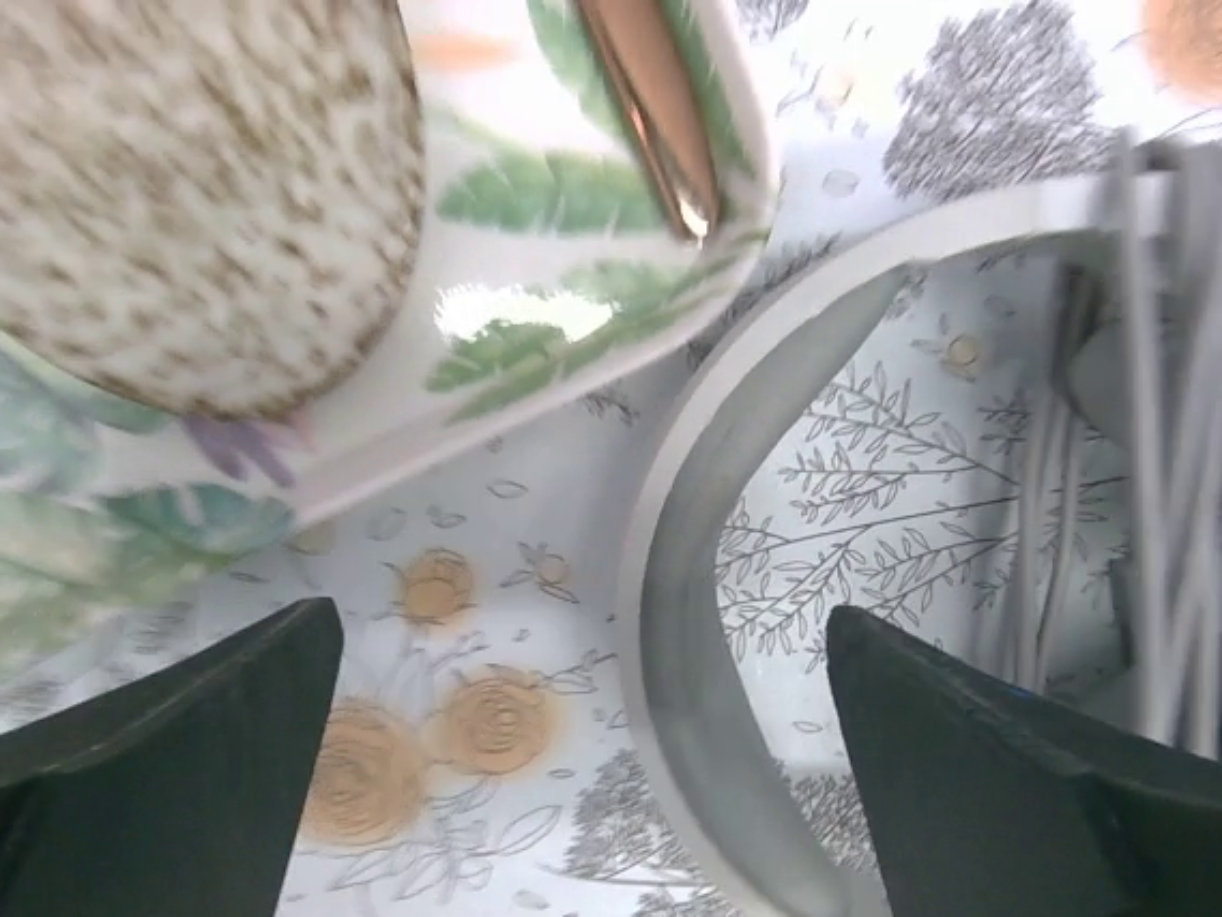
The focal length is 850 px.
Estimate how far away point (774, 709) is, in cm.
22.4
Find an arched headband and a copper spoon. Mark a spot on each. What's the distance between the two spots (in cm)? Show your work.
Arched headband: pixel (671, 602), depth ≈ 18.1 cm
Copper spoon: pixel (649, 108), depth ≈ 19.2 cm
Difference in the image plane ≈ 11.2 cm
Depth difference = 19.2 − 18.1 = 1.1 cm
Total distance = √(difference in the image plane² + depth difference²) = √(11.2² + 1.1²) = 11.3 cm
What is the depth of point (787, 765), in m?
0.227
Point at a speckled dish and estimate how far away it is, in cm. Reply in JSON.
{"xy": [155, 194], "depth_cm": 18.1}
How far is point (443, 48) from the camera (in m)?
0.188
